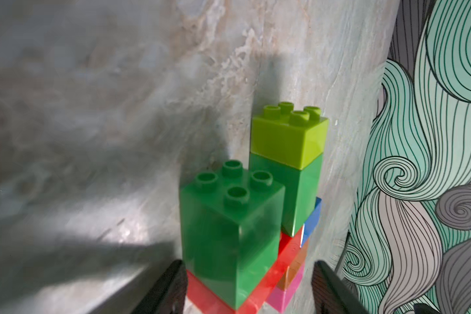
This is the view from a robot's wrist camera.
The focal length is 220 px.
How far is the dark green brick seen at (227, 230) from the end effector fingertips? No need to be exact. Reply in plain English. The dark green brick seen at (227, 230) sits 3 cm from the gripper's fingertips.
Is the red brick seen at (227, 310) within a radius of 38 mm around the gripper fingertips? Yes.
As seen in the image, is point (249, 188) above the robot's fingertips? Yes.
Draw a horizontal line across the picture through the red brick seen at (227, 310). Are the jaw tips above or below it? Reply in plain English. In the picture, the jaw tips are above the red brick seen at (227, 310).
